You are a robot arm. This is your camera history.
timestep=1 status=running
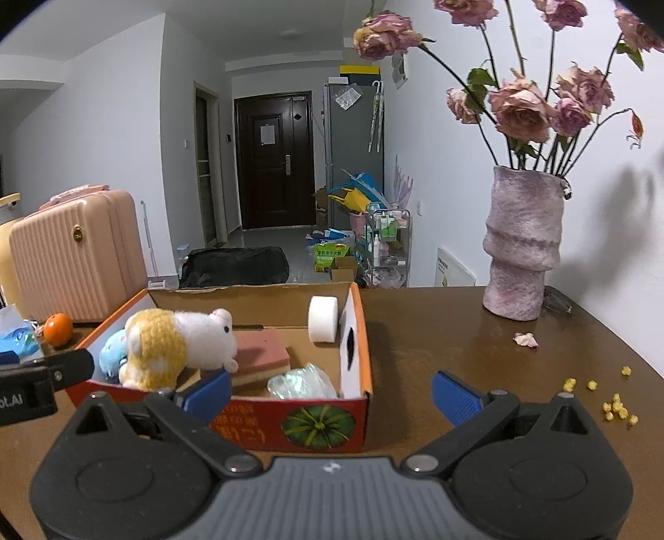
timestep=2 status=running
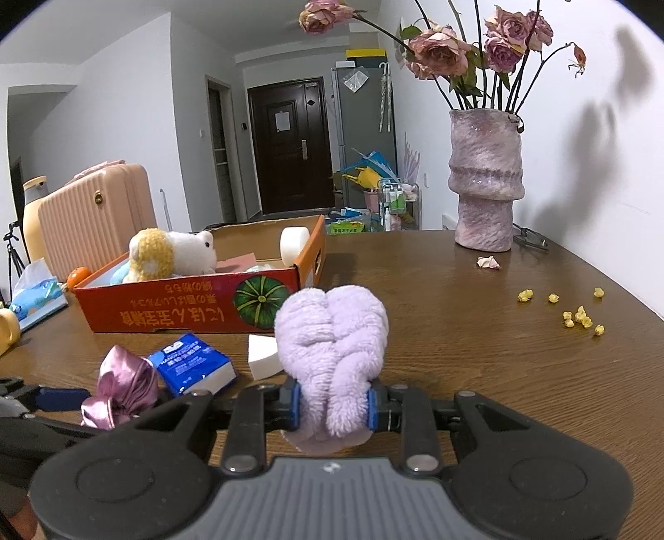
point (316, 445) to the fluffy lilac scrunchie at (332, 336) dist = 46 millimetres.
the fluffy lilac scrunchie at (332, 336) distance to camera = 130 millimetres.
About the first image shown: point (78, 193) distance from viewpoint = 421 millimetres.
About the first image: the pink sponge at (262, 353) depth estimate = 336 millimetres.
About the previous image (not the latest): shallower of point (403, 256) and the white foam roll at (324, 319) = The white foam roll at (324, 319).
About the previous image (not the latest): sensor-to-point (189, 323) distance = 266 millimetres.
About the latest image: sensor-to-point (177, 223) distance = 2673 millimetres.
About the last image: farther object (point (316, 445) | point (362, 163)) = Point (362, 163).
